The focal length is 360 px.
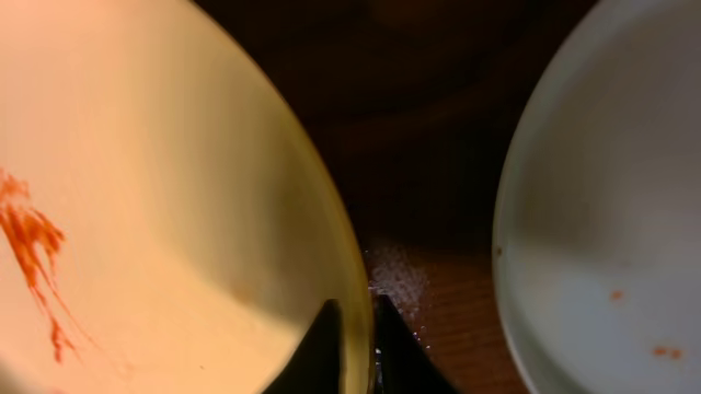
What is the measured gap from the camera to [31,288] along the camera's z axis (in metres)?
0.13

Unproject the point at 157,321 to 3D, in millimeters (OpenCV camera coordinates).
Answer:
(-67, 45, 125)

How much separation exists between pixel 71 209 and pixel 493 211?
0.481 ft

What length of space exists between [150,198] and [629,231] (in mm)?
157

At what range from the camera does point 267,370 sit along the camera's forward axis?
122mm

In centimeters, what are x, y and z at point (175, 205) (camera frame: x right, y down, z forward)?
(-5.5, 0.3, 11.3)

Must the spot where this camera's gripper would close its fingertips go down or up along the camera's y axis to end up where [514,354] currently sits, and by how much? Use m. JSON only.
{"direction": "down", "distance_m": 0.022}

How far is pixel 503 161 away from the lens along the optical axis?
0.12 m

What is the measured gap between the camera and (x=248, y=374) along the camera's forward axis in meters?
0.12

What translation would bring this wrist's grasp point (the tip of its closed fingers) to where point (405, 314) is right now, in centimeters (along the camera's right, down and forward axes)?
(2.2, 0.9, 3.5)

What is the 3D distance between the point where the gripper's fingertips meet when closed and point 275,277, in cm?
2.9

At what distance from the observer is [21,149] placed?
0.12 meters

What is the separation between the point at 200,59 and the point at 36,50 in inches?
2.37

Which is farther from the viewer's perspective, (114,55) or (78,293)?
(78,293)

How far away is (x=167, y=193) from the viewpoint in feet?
0.37

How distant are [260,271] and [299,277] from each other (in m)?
0.01

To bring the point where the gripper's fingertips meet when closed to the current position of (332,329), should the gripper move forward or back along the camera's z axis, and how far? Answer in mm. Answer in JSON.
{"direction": "back", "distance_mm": 19}

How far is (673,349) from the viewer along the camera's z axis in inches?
4.67

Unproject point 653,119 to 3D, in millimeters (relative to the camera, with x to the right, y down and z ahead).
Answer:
(97, -24, 112)

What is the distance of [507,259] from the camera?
0.12 metres

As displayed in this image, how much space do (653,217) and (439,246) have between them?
6.9cm

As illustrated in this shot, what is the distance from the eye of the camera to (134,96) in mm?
108

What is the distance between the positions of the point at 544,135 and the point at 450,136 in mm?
30
